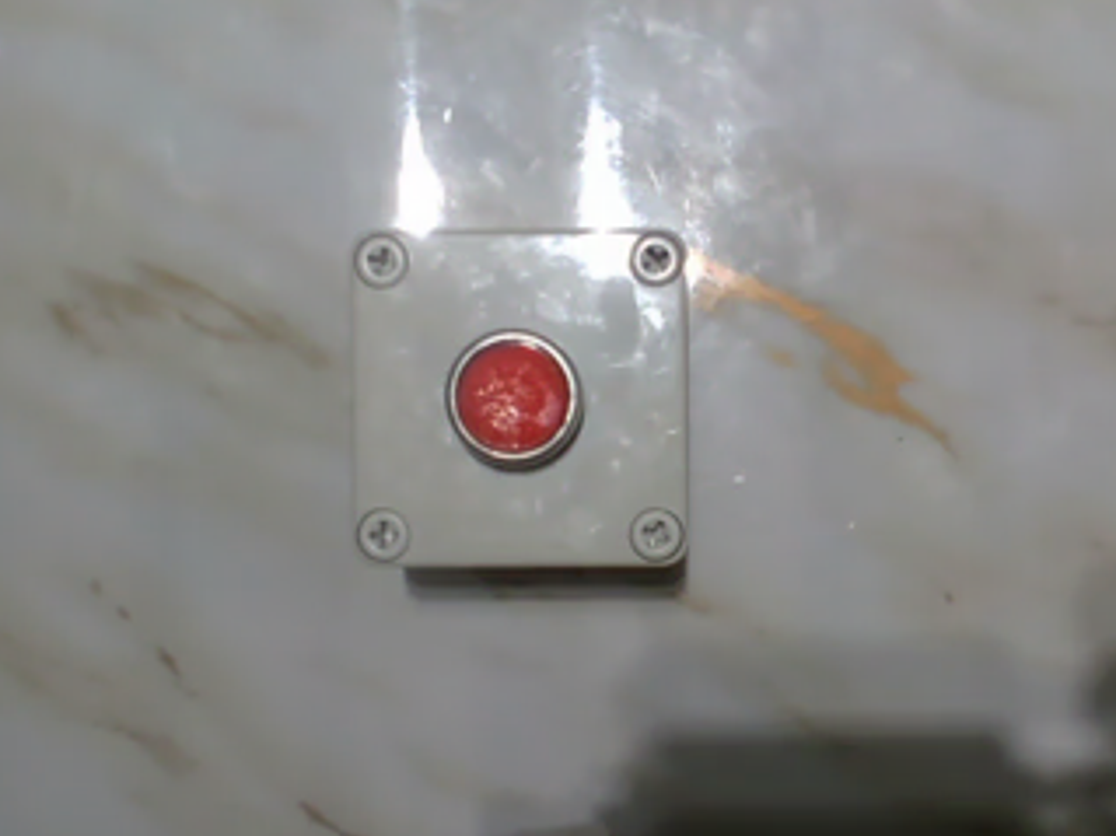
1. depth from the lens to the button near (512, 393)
33.6 cm
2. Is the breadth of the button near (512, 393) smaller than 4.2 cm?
yes
